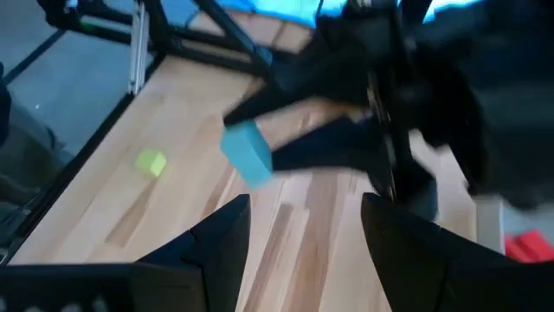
> Does the yellow-green block near (x=151, y=160) miss out on being the more distant of it and the teal block near (x=245, y=147) from the lens? Format: JSON
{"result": "no"}
> If something is placed just right of the yellow-green block near (x=151, y=160) in the picture, is it on the side of the yellow-green block near (x=151, y=160) that faces the teal block near (x=245, y=147)? Format: JSON
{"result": "yes"}
> Which direction, left or right, must x grow across the image so that the yellow-green block near (x=151, y=160) gets a larger x than the teal block near (x=245, y=147)? Format: JSON
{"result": "left"}
> In a camera coordinate system whose z axis points into the scene, would the yellow-green block near (x=151, y=160) sit at a lower z than the teal block near (x=245, y=147)? Format: JSON
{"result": "no"}
